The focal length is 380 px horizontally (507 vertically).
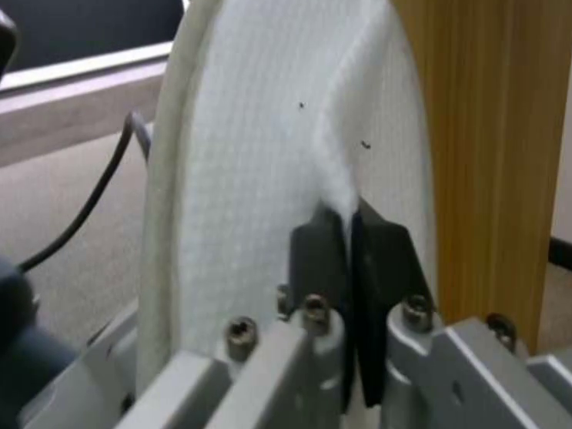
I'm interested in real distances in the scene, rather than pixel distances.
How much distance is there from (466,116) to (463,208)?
0.073m

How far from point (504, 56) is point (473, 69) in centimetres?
6.2

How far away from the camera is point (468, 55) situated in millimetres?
344

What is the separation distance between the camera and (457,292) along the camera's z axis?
0.410 metres

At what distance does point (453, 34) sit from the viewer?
32.6 cm

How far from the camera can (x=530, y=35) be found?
0.407 meters

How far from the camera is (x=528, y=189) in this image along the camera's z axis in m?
0.476

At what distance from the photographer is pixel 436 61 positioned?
0.318 meters

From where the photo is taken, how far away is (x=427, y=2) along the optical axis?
0.300 metres

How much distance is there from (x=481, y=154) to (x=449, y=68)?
9.9 centimetres

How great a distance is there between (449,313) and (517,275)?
0.171 meters

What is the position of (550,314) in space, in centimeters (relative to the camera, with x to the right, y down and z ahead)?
(55.8, 15.9, 75.3)

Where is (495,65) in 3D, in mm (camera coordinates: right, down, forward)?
(217, -116, 376)

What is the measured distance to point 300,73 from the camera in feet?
0.480

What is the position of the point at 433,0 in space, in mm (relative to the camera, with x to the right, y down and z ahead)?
(122, -133, 303)

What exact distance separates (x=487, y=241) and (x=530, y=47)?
0.173m

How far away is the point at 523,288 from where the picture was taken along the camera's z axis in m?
0.523
